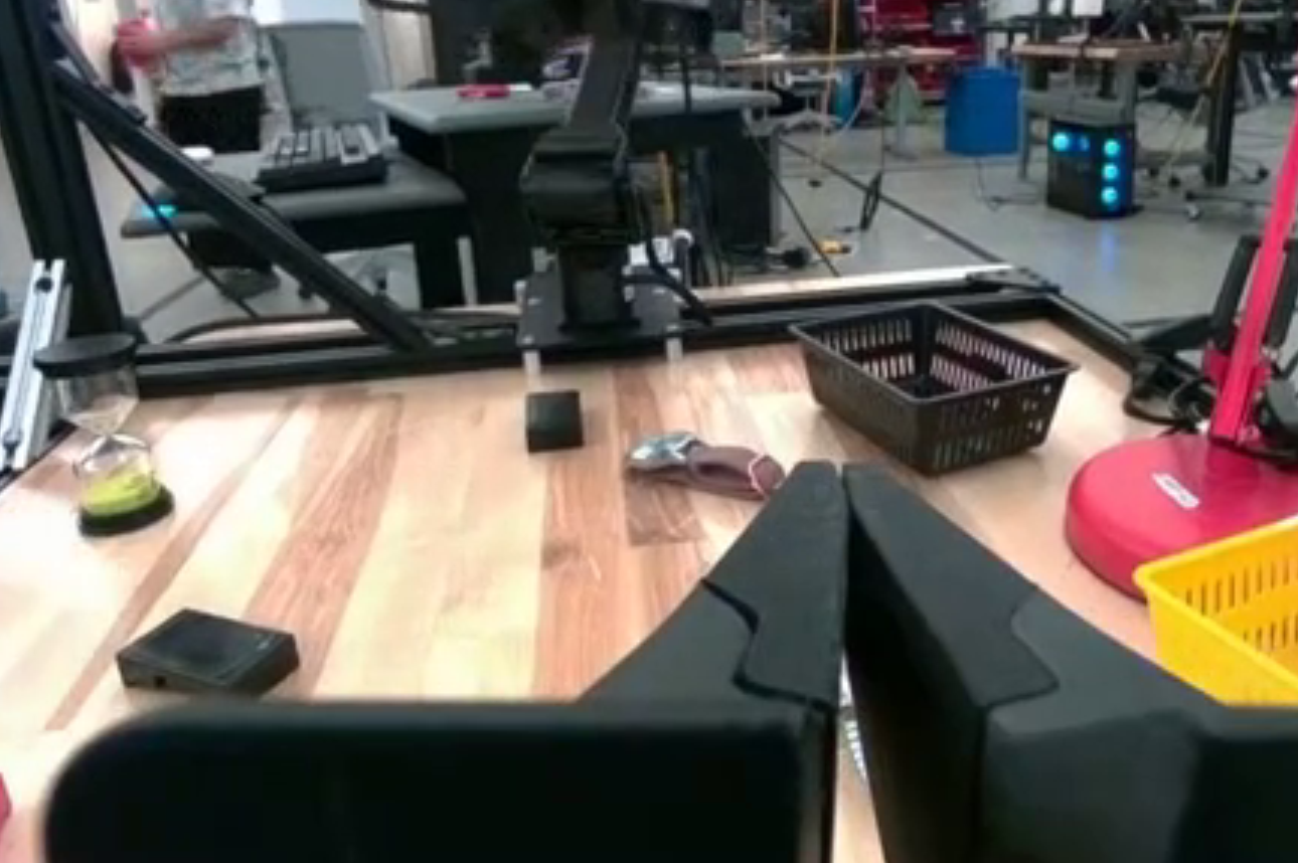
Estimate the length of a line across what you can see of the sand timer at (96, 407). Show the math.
Real size ≈ 10.5 cm
Opposite edges: (81, 340), (125, 531)
Size in pixels = sqrt((125 - 81)^2 + (531 - 340)^2) = 196 px
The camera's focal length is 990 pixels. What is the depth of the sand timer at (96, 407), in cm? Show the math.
Distance from the camera = focal length * real size / size in pixels = 990 * 10.5 / 196 = 53.0 cm
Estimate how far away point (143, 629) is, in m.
0.434
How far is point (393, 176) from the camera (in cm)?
123.6
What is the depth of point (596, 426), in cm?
63.6
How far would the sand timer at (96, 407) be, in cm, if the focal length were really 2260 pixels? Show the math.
Distance from the camera = focal length * real size / size in pixels = 2260 * 10.5 / 196 = 121.1 cm
